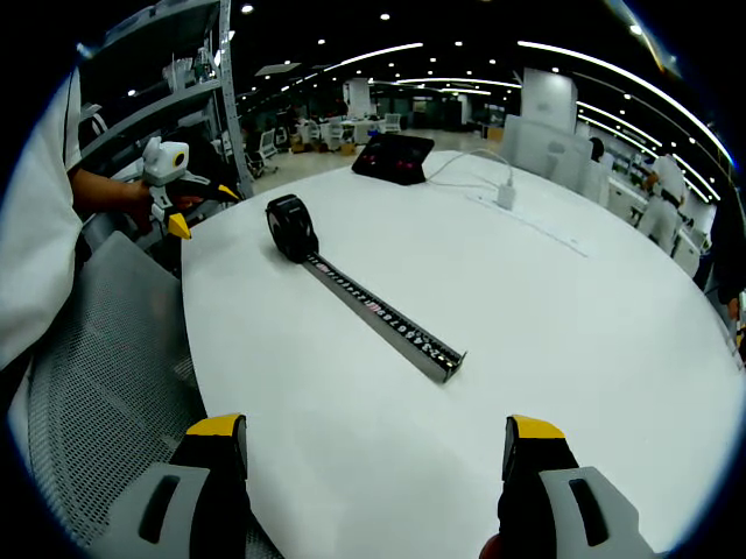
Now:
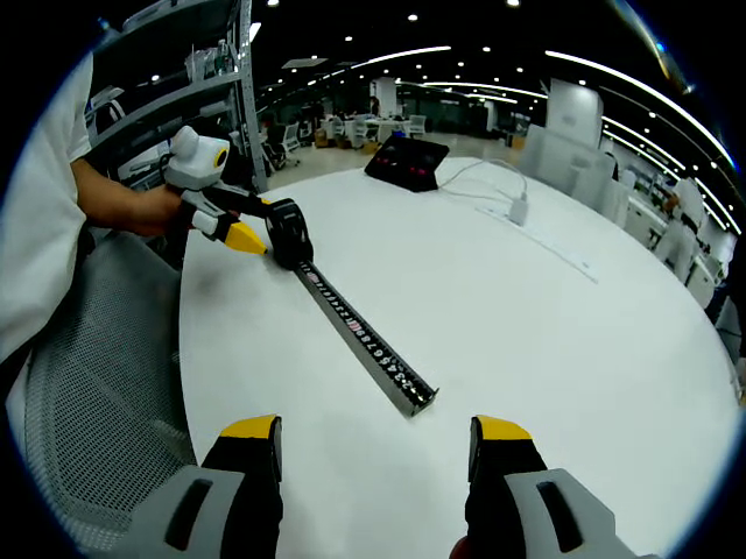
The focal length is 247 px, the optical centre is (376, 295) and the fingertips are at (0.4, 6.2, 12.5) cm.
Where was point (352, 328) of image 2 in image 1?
[372, 309]
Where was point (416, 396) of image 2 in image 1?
[445, 363]
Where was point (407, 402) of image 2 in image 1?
[436, 369]
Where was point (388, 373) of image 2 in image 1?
[415, 345]
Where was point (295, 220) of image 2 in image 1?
[300, 214]
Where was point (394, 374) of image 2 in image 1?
[420, 345]
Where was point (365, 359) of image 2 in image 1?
[389, 336]
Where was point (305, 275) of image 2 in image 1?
[315, 266]
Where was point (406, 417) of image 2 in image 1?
[437, 384]
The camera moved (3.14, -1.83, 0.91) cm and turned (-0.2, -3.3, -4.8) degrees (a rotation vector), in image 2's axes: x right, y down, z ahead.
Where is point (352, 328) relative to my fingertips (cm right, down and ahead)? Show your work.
Match in image 1: (372, 309)
Lens distortion: small
Without the rotation = (372, 309) rotated by (0.2, 3.3, 4.8) degrees = (385, 308)
Parallax in x = 385 - 352 = 33 px
Pixels from centre = 385 - 376 = 9 px
Depth = (focal length × move right - pixels from centre × move ahead) / parallax = (247 × 3.14 - 9 × 0.91) / 33 = (775.58 - 8.19) / 33 = 767.39 / 33 = 23.3 cm
Right of the camera = (x - centre x) × depth / focal length = (352 - 376) × 23.3 / 247 = -2.3 cm
Down from the camera = (y - centre y) × depth / focal length = (328 - 295) × 23.3 / 247 = 3.1 cm
From the fingertips = (right, down, depth) - fingertips = (-2.3, 3.1, 23.3) - (0.4, 6.2, 12.5) = (-2.7, -3.1, 10.8) cm
Between the fingers? no
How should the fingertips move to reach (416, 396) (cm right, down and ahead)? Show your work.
Match in image 1: (445, 363)
Lens distortion: small
Without the rotation = (445, 363) rotated by (0.2, 3.3, 4.8) degrees = (454, 369)
Parallax in x = 454 - 416 = 38 px
Pixels from centre = 454 - 376 = 78 px
Depth = (focal length × move right - pixels from centre × move ahead) / parallax = (247 × 3.14 - 78 × 0.91) / 38 = (775.58 - 70.98) / 38 = 704.6 / 38 = 18.5 cm
Right of the camera ≈ 3.2 cm
Down from the camera ≈ 8.1 cm
From the fingertips = (right, down, depth) - fingertips = (3.2, 8.1, 18.5) - (0.4, 6.2, 12.5) = (2.8, 1.9, 6.0) cm
Between the fingers? no
